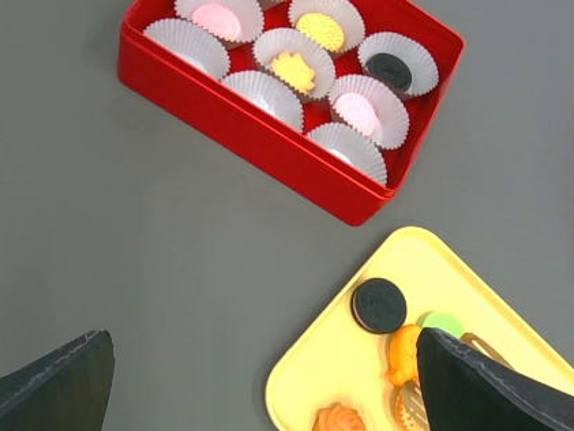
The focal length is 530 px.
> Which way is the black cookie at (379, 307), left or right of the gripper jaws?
Right.
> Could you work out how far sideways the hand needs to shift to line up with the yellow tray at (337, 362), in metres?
Right 0.057 metres.
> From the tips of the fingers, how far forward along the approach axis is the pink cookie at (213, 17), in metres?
Around 0.396 metres.
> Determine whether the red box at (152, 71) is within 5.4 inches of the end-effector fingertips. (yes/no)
No.
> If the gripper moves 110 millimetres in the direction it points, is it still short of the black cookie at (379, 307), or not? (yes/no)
Yes.
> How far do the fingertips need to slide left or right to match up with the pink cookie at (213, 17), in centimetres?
Left 4.7 centimetres.
